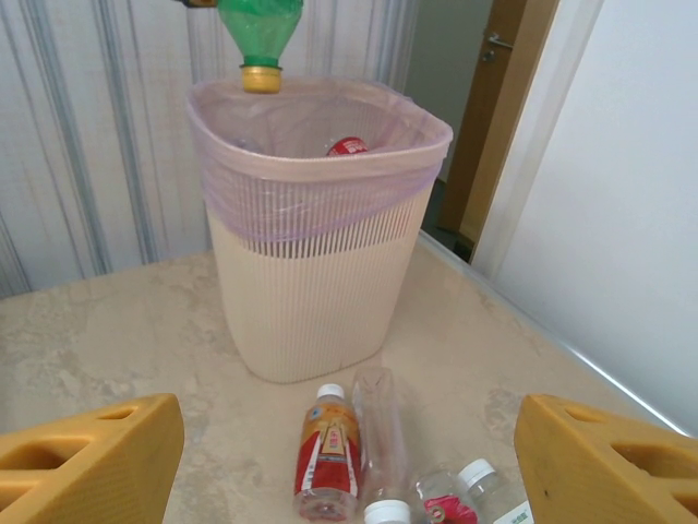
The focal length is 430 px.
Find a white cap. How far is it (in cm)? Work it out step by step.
Position in the image: (478, 468)
Edges: (462, 480), (489, 462)
Size in the image = √((489 − 462)² + (480 − 462)²) = 32 px
Physical size ≈ 3.2 cm
Distance = focal length × physical size ÷ size in the image = 430 × 3.2 ÷ 32 = 43.0 cm
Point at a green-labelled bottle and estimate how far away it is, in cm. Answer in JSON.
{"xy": [260, 26], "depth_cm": 30.9}
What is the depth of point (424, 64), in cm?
245.1
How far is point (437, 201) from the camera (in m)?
2.59
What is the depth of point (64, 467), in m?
0.06
